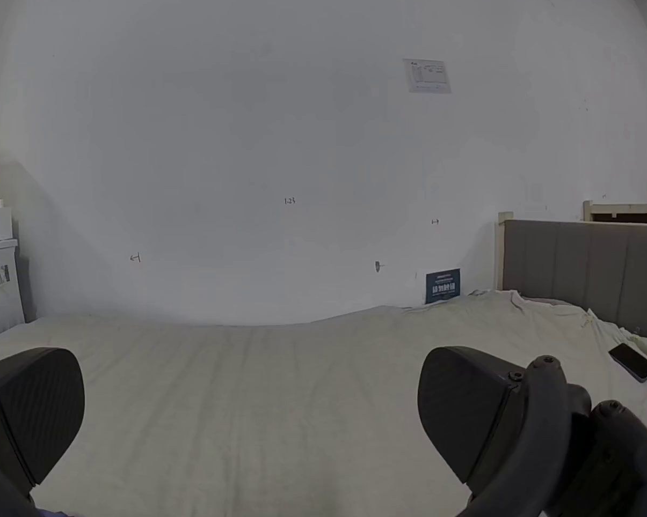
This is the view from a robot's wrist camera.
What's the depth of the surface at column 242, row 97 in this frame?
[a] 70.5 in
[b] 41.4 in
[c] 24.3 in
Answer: b
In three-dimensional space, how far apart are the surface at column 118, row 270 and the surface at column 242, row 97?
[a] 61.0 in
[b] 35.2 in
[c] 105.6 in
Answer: b
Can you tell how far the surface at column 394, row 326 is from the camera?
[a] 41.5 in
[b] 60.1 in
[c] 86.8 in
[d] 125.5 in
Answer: a
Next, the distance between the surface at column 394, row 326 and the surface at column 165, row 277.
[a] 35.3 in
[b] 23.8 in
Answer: a
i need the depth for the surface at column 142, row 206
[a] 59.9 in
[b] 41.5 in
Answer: b
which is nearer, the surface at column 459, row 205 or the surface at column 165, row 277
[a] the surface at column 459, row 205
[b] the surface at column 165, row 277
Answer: b
